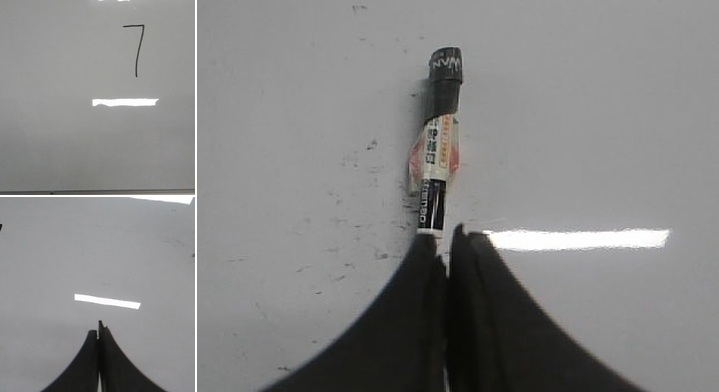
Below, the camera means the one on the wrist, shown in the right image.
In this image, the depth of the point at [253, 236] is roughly 33.5 cm.
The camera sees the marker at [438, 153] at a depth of 31.7 cm.
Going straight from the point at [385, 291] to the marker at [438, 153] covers 22.3 cm.
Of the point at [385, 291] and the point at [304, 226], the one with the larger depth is the point at [304, 226].
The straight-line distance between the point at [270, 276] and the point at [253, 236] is 2.5 cm.
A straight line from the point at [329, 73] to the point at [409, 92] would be 5.2 cm long.
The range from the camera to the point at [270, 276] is 33.2 cm.
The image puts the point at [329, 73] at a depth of 35.1 cm.
